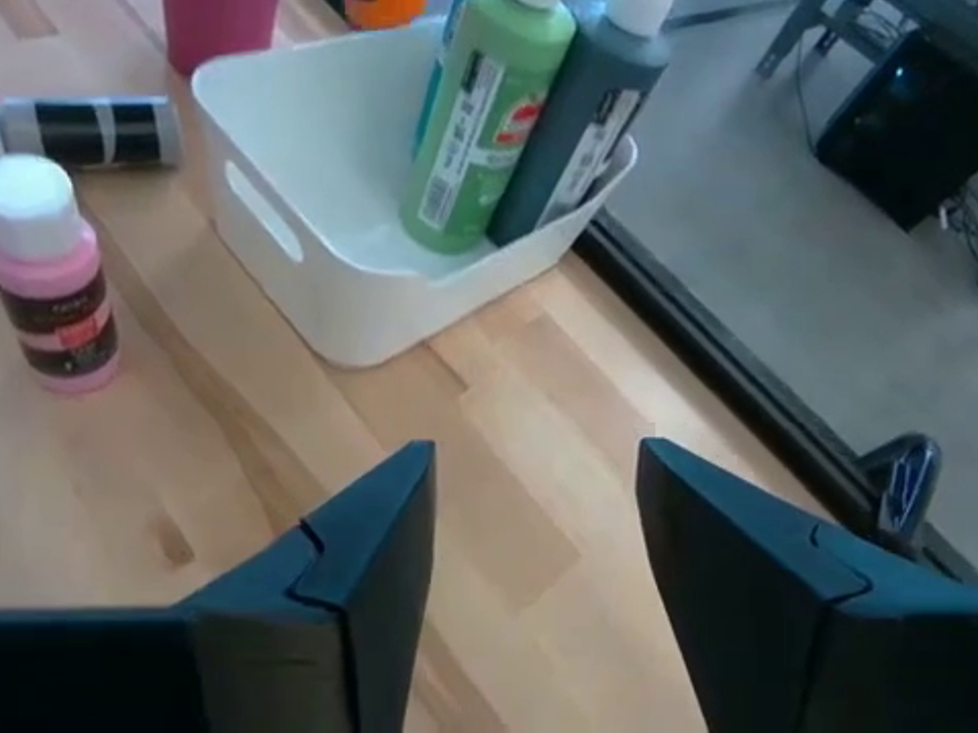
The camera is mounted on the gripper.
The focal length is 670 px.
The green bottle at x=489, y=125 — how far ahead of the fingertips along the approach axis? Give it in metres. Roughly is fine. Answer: 0.23 metres.
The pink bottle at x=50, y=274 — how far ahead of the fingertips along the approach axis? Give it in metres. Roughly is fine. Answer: 0.12 metres.
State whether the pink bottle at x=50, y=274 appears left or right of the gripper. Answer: Left.
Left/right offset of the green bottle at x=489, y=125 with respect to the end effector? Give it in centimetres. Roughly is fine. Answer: Left by 1 centimetre.
